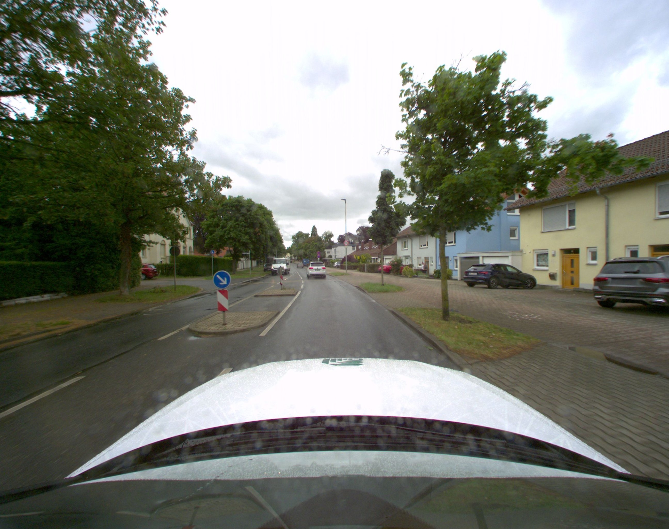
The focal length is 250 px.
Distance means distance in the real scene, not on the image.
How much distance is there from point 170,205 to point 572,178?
15.2 metres

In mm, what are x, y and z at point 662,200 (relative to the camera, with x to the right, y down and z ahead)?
(14242, -2724, 11018)

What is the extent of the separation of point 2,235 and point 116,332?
11.3 feet

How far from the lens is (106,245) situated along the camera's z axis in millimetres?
14079

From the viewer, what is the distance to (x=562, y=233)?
15.0m

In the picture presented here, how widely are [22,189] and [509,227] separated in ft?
107

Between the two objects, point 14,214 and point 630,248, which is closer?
point 14,214

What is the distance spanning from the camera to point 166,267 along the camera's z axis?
26.6 meters

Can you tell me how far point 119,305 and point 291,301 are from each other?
6.79 m

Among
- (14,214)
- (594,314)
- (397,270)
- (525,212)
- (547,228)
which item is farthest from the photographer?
(397,270)

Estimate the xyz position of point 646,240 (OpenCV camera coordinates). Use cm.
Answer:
(1412, -103, 1149)

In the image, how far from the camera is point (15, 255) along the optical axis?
10699mm

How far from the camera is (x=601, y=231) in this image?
13138 mm

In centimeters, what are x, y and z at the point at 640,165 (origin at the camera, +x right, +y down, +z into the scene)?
(578, -184, 479)

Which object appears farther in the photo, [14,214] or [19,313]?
[19,313]

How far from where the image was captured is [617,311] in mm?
7510

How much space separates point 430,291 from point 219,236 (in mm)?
25567

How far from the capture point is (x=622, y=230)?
12310 millimetres

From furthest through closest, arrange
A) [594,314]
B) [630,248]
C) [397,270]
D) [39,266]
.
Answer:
[397,270] > [630,248] > [39,266] > [594,314]

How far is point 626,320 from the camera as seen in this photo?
256 inches

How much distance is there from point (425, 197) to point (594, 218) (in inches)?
539

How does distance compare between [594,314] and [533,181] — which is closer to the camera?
[533,181]

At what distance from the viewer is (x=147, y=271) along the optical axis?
76.9ft
